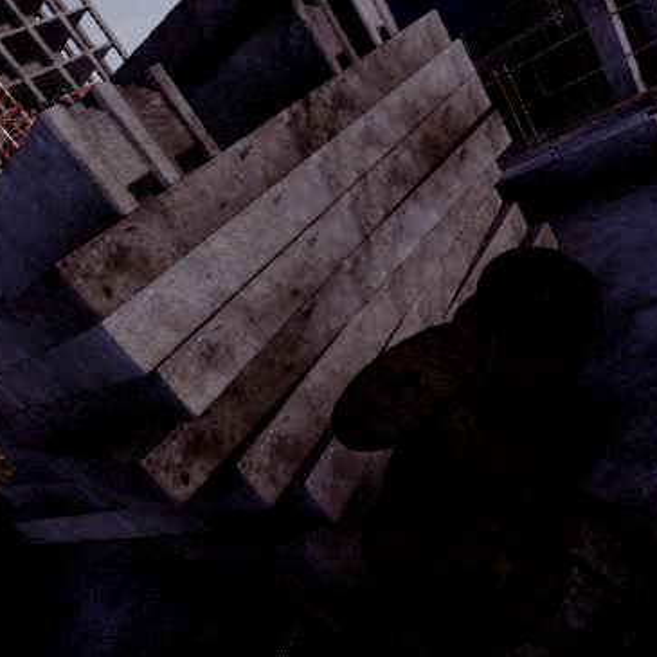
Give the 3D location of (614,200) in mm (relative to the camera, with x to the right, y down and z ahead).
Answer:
(2884, -1270, 5747)

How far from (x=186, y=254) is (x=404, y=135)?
2.08 meters

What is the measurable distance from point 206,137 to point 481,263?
2.60 meters

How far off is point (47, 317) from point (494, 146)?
3.61 metres

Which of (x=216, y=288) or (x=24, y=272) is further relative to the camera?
(x=24, y=272)

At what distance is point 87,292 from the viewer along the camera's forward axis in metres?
2.58

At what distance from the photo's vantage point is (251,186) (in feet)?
10.8

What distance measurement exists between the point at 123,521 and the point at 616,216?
5060mm

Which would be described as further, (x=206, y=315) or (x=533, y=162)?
(x=533, y=162)

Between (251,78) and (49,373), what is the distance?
244 centimetres

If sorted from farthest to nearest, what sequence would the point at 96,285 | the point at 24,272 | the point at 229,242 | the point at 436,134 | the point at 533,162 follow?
the point at 533,162
the point at 436,134
the point at 24,272
the point at 229,242
the point at 96,285

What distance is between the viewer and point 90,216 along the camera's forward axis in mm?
2872

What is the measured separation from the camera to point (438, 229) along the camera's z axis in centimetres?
451

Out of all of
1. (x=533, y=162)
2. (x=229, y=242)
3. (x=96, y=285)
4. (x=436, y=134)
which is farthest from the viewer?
(x=533, y=162)

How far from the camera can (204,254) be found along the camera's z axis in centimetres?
297

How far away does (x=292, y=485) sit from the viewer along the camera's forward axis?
297 centimetres

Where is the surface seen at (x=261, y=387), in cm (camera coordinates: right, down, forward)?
(-36, 33, 314)

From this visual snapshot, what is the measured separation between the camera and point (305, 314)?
3.39 m

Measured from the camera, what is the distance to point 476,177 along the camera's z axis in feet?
15.0

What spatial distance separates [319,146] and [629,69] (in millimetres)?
14844

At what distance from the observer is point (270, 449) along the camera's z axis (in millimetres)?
2970

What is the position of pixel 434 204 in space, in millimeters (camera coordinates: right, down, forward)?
(778, -888, 4225)

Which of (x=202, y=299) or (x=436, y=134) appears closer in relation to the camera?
(x=202, y=299)
